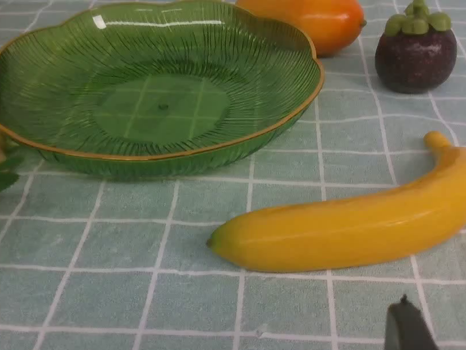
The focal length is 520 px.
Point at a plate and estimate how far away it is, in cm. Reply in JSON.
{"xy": [157, 104], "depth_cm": 41.7}
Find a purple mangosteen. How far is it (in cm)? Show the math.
Pixel: (415, 51)
Edges: (380, 36), (455, 61)
Size in pixels = sqrt((455 - 380)^2 + (61 - 36)^2) = 79 px
Physical size: about 6.1 cm
Distance from the camera = focal length * physical size / size in pixels = 520 * 6.1 / 79 = 40.2 cm
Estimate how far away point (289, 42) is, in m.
0.426
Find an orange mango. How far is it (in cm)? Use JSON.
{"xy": [317, 23], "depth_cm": 44.8}
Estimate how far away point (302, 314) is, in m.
0.266
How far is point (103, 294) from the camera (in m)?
0.277
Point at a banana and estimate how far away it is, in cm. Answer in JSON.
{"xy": [357, 224], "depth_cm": 27.0}
